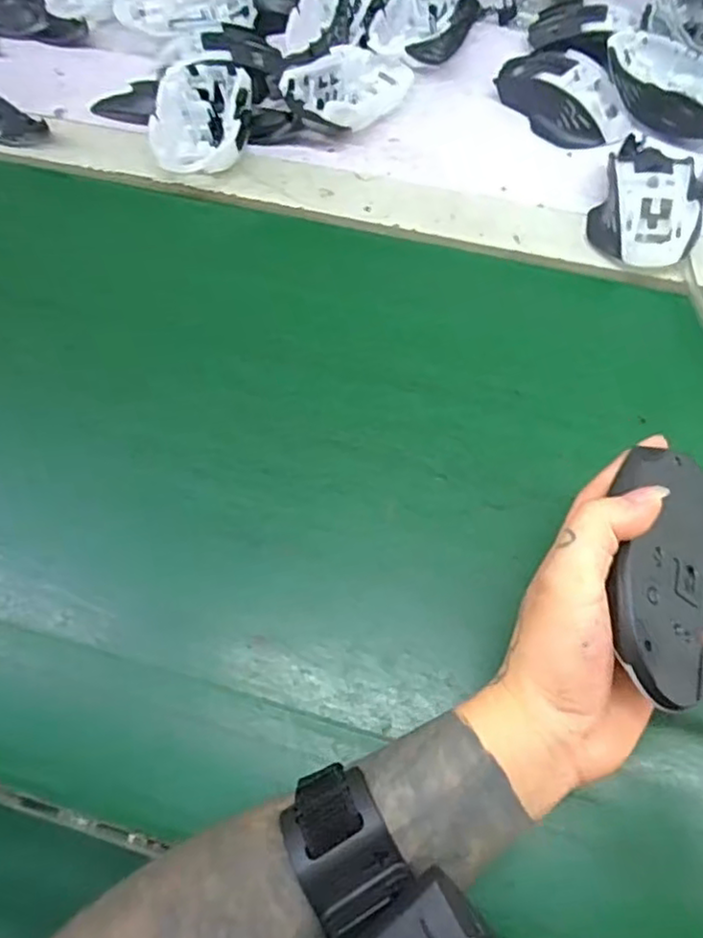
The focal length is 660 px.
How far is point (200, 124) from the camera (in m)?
0.493
